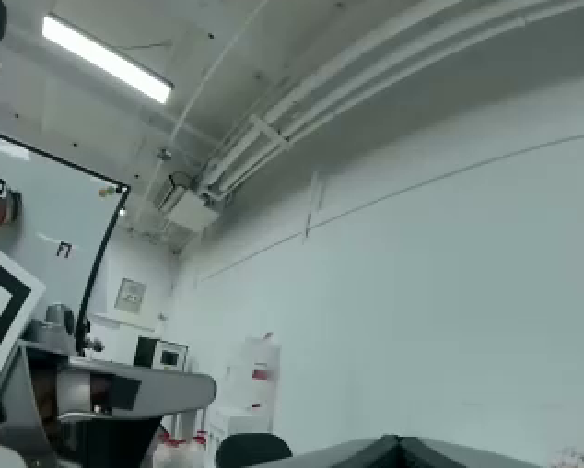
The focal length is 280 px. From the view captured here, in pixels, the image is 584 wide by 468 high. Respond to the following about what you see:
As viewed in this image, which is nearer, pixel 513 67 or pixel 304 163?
pixel 513 67

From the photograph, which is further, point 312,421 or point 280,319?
point 280,319

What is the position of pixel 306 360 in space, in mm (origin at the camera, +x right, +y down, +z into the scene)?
(49, 660, 1411)

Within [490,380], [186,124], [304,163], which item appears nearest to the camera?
[490,380]

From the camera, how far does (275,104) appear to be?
73.56 inches

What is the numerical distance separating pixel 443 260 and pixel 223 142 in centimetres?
236.2

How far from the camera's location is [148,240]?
4830 mm

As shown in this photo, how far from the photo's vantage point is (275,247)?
223.8 centimetres

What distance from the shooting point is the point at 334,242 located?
166.2 centimetres

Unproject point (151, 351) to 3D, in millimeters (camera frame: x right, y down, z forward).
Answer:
(-1342, 978, 2501)

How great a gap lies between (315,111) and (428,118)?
68.5 centimetres

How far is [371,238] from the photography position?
1423 millimetres

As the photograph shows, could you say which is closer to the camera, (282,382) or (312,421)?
(312,421)

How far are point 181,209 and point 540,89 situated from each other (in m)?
3.42

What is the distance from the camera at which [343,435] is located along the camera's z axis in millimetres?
1011

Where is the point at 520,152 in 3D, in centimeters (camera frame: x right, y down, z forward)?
(91.7, -41.6, 94.1)

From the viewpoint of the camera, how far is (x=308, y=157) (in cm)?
252.8

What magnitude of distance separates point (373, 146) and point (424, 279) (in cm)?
110.8

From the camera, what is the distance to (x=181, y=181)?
3.18 metres

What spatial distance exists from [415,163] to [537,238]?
821 mm

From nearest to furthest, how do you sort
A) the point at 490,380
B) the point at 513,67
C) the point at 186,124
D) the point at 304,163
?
1. the point at 490,380
2. the point at 513,67
3. the point at 304,163
4. the point at 186,124

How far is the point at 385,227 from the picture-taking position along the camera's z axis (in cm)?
137.3

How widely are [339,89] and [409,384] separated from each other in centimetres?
160.1
